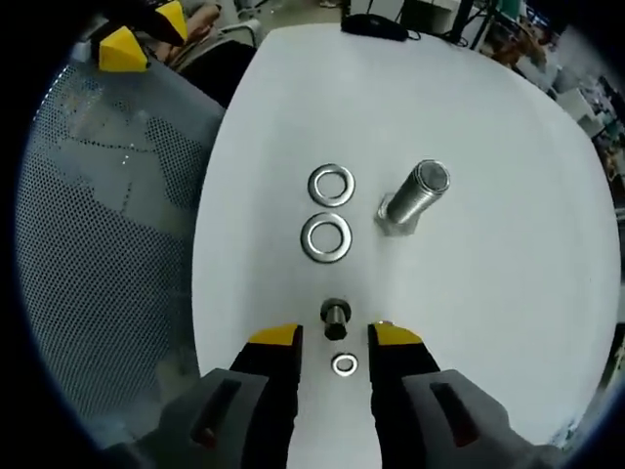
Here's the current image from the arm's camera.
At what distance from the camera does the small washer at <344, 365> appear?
Depth: 133 millimetres.

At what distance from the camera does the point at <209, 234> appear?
Depth: 156 millimetres.

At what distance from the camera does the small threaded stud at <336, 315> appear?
Depth: 127 millimetres.

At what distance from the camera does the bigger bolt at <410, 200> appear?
Depth: 106 millimetres.

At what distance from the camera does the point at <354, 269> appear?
Depth: 147 millimetres.

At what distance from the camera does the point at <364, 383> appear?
Depth: 129 millimetres.

